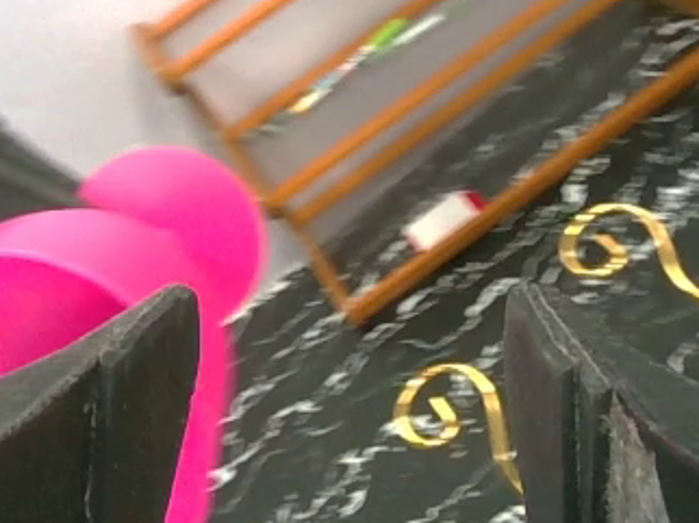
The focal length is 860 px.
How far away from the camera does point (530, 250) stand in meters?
0.794

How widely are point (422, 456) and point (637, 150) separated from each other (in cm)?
35.1

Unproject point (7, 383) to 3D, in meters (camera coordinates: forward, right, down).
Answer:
(0.099, -0.038, 0.013)

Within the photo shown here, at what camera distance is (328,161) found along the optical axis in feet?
2.531

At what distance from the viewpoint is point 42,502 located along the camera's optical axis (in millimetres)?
82

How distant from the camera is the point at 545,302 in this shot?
129 mm

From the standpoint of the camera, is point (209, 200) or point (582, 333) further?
point (209, 200)

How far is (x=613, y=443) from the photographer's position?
0.288 feet

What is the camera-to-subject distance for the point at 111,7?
29.39 inches

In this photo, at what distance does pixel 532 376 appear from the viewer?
12.7 cm

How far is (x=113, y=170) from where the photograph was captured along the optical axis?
0.330 meters

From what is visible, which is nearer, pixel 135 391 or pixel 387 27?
pixel 135 391

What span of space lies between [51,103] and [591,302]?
1.679ft

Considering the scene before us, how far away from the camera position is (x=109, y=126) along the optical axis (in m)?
0.810

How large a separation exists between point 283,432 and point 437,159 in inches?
12.93

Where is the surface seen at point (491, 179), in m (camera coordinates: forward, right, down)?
(0.863, 0.146, -0.084)

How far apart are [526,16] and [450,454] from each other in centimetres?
40.2

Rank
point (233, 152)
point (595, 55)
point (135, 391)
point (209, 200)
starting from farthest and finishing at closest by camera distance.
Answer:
point (595, 55) > point (233, 152) > point (209, 200) > point (135, 391)

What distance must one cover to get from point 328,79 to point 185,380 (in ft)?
2.312

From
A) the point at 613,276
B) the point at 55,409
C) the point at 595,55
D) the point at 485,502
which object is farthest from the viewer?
the point at 595,55

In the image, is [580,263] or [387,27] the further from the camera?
[387,27]

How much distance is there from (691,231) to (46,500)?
2.356 feet

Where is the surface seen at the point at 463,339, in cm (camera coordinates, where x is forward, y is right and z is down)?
(77.7, 10.4, 7.0)
